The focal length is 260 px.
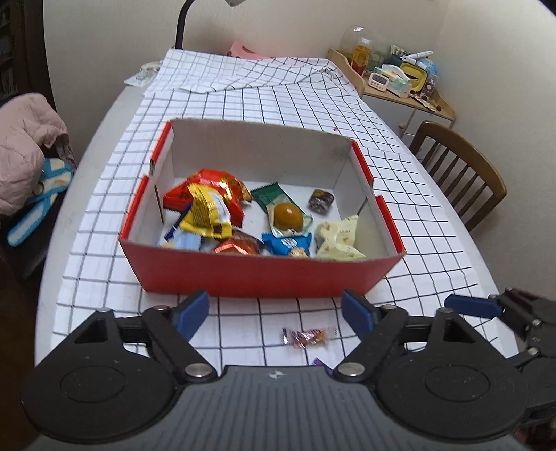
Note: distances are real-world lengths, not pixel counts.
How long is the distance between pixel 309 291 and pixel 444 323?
0.223 m

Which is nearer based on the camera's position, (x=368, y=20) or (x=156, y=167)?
(x=156, y=167)

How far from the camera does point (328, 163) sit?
0.408 metres

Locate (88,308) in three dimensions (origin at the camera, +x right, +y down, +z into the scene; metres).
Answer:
(-0.227, 0.094, 0.247)

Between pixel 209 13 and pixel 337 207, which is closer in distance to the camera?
pixel 337 207

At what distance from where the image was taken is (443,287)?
14.39 inches

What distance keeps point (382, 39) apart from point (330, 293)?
124.0 cm

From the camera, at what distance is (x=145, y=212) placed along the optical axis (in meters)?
0.253

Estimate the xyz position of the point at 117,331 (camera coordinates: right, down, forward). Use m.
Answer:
(-0.055, 0.035, 0.074)

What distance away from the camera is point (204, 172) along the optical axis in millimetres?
324

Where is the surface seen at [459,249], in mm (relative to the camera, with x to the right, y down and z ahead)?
(372, 38, 431)

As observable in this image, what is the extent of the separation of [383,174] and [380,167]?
0.025 metres

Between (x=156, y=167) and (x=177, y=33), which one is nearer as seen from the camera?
(x=156, y=167)

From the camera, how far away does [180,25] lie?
2.046 ft

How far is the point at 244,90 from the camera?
2.205 feet

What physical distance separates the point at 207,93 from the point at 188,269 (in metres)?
0.573

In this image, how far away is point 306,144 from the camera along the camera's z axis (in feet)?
1.246

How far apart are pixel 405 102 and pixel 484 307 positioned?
99.5cm

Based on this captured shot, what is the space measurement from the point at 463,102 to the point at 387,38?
482 millimetres

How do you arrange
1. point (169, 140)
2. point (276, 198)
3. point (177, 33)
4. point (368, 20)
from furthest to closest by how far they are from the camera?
1. point (368, 20)
2. point (177, 33)
3. point (276, 198)
4. point (169, 140)

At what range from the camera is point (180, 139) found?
349 mm

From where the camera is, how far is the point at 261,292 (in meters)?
0.288

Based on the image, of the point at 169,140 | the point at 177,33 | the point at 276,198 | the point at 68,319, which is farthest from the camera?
the point at 177,33
